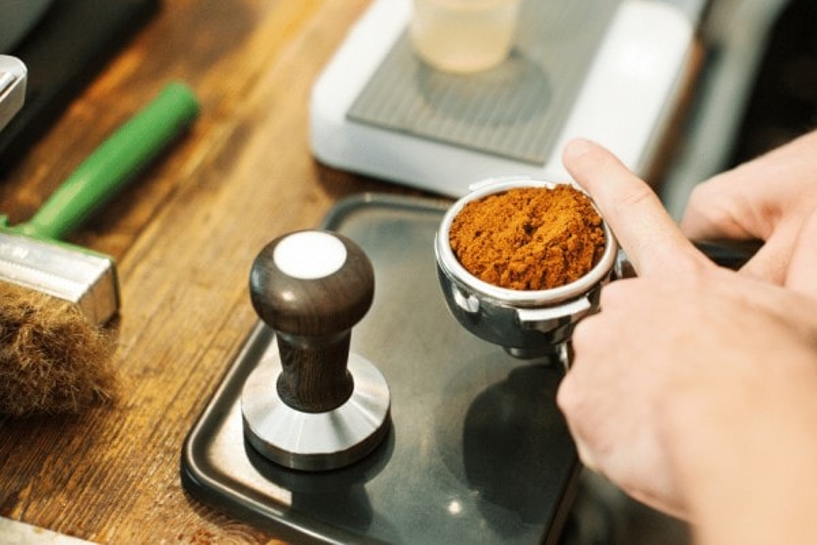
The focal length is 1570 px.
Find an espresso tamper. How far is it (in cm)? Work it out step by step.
Location: (315, 356)
Edges: (309, 230), (317, 468)
Apparent size = sqrt((317 - 309)**2 + (468 - 230)**2) = 238 px
True size ~ 9.2 cm
Depth = focal length * true size / apparent size = 1570 * 9.2 / 238 = 60.7 cm
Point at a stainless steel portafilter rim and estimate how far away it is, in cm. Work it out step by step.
Location: (511, 293)
Edges: (440, 228), (605, 277)
Apparent size = sqrt((605 - 440)**2 + (277 - 228)**2) = 172 px
True size ~ 6.5 cm
Depth = focal length * true size / apparent size = 1570 * 6.5 / 172 = 59.3 cm
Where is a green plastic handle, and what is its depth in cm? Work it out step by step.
Location: (115, 164)
Edges: (30, 236), (191, 93)
Apparent size = sqrt((191 - 30)**2 + (236 - 93)**2) = 215 px
True size ~ 10.1 cm
Depth = focal length * true size / apparent size = 1570 * 10.1 / 215 = 73.8 cm
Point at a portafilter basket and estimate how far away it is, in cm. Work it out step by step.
Location: (518, 307)
Edges: (436, 235), (572, 327)
Apparent size = sqrt((572 - 436)**2 + (327 - 235)**2) = 164 px
True size ~ 6.3 cm
Depth = focal length * true size / apparent size = 1570 * 6.3 / 164 = 60.3 cm
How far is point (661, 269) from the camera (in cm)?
60.2
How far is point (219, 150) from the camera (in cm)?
78.7
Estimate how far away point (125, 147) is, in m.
0.742
